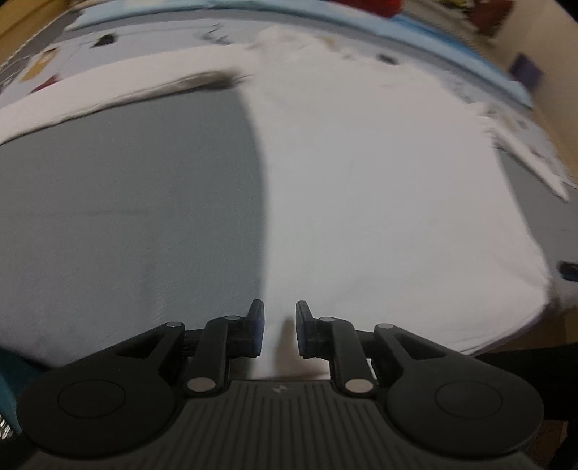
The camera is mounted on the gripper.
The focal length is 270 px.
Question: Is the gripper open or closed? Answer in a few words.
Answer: It is open.

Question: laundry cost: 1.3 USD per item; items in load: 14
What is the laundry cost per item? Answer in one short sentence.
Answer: The laundry cost is 1.3 USD per item.

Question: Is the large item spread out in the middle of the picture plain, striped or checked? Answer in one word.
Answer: Plain

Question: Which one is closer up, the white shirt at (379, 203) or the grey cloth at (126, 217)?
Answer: The grey cloth

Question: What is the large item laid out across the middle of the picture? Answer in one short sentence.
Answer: It is a white long-sleeved shirt.

